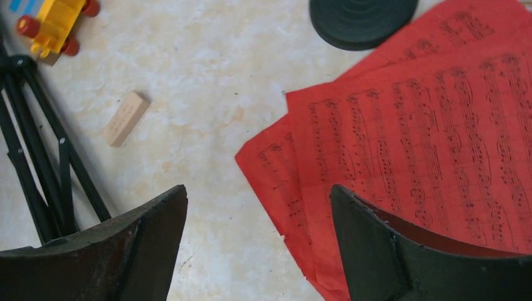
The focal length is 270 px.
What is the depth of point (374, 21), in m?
0.268
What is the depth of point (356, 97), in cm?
27.9
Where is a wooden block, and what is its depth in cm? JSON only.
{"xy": [133, 106], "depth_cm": 34.2}
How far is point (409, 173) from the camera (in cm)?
26.2
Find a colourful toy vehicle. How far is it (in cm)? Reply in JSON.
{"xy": [47, 28], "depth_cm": 35.6}
